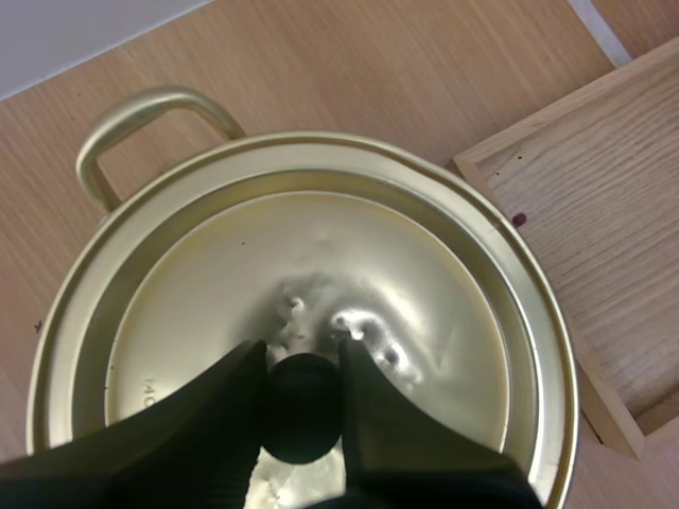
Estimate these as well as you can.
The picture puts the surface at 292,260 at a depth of 139 millimeters.
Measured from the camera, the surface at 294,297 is 139 millimeters away.
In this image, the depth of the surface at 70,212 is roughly 208 millimeters.
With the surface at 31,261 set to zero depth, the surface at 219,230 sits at -63 millimeters.
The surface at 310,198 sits 143 millimeters from the camera.
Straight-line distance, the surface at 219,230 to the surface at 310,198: 33 millimeters.
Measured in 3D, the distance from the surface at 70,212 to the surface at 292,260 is 143 millimeters.
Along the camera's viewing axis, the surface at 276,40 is 227 millimeters out.
